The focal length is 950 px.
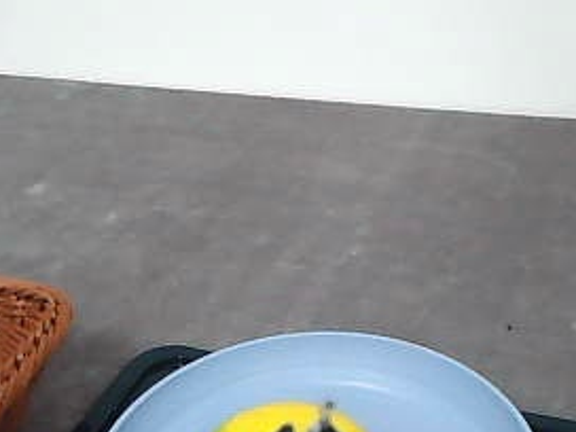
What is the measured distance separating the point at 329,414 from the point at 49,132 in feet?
1.594

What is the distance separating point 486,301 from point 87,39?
480 millimetres

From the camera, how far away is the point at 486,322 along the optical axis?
21.31 inches

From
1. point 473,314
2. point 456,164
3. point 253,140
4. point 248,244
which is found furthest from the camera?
point 253,140

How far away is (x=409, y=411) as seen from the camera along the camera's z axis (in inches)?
18.05

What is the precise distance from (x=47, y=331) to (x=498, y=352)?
9.41 inches

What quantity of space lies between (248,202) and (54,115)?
243mm

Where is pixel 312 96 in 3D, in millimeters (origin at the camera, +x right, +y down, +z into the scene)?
(21, -103, 830)

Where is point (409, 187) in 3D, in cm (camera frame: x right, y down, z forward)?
(8.7, -2.0, 68.2)

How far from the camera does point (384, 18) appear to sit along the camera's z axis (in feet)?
2.540

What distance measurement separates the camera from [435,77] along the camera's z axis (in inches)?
30.90

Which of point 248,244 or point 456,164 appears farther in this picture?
point 456,164

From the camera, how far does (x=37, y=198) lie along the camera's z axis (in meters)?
0.704

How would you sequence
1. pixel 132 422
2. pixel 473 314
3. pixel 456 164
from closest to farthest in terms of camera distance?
pixel 132 422
pixel 473 314
pixel 456 164

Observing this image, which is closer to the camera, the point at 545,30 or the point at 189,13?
the point at 545,30

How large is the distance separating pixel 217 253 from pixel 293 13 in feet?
0.862

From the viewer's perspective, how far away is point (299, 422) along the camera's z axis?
39.0cm

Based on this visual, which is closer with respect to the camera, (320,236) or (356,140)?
(320,236)

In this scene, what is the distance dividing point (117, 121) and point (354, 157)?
21.5 centimetres

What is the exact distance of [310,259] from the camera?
2.003 ft

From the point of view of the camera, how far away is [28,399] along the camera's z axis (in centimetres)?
47.1

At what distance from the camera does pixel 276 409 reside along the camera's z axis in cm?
39.9

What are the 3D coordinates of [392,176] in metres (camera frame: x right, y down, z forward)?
(0.077, -0.029, 0.700)
